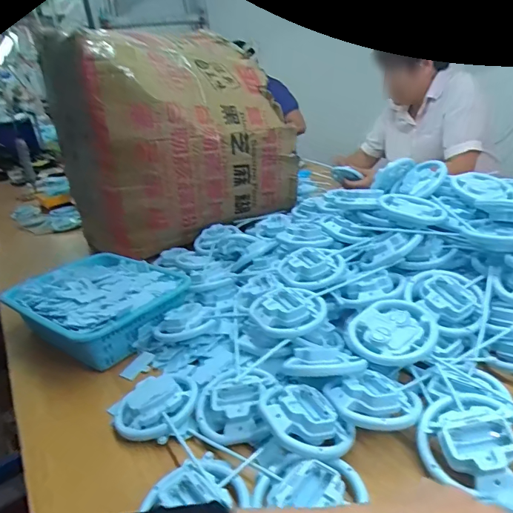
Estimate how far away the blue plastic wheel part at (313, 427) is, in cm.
46.1
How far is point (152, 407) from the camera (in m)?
0.52
